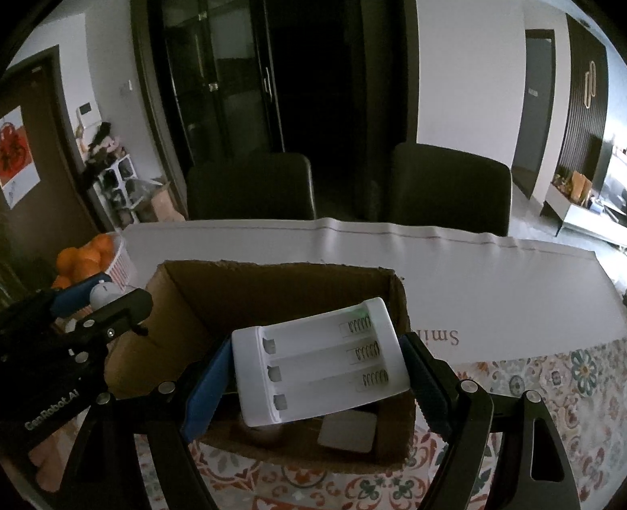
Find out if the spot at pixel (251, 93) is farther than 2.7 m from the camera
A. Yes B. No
B

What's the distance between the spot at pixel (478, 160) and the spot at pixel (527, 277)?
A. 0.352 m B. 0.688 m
A

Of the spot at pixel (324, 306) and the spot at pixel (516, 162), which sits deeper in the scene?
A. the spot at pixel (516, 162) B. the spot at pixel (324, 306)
A

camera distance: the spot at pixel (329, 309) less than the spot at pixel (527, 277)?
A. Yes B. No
A

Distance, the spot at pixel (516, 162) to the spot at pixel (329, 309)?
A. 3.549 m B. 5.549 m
A

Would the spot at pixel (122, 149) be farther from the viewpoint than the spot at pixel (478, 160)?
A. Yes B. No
A

